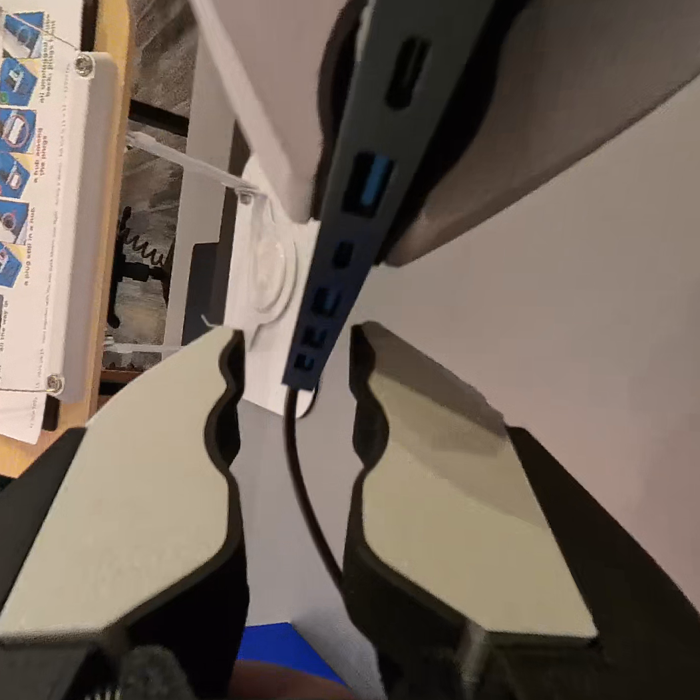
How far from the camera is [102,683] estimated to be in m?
0.06

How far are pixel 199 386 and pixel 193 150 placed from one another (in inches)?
24.30

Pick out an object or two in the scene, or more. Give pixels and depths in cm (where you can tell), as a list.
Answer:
- white table [695,426]: 21.5 cm
- light wooden board [112,22]: 32.2 cm
- hub [349,267]: 9.0 cm
- cable [299,483]

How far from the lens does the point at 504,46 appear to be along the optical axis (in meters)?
0.06

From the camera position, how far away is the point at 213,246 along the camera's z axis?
1.878ft

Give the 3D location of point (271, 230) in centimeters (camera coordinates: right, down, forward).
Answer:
(-7.2, -10.2, 46.2)

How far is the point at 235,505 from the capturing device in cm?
7.6

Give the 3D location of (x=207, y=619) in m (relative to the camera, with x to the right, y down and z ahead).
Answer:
(-0.019, 0.036, 0.068)

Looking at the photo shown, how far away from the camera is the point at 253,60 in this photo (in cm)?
6.6

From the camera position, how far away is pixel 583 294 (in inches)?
9.97

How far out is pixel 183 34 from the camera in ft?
9.00

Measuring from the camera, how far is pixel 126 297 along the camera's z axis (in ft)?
10.57

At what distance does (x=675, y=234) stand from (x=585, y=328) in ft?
0.16

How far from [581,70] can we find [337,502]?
1.127ft
